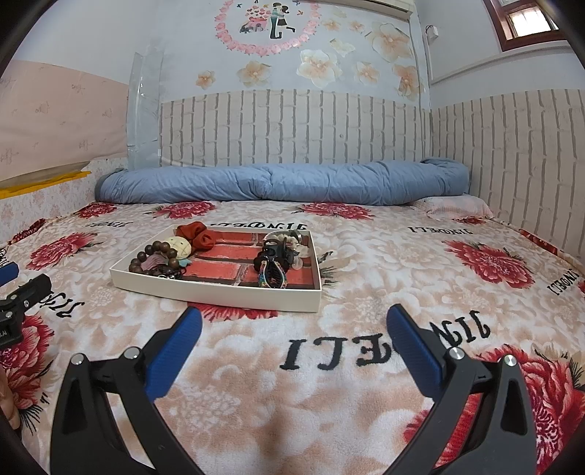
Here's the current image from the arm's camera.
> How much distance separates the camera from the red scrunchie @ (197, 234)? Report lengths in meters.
0.411
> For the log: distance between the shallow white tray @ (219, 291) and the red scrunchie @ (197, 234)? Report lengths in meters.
0.186
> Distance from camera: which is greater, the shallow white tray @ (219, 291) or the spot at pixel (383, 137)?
spot at pixel (383, 137)
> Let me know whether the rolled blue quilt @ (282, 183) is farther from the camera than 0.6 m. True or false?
True
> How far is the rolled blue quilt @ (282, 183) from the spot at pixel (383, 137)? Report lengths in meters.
0.814
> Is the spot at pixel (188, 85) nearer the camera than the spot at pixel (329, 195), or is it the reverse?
spot at pixel (329, 195)
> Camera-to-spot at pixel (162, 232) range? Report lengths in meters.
0.440
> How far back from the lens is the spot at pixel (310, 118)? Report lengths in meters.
1.214
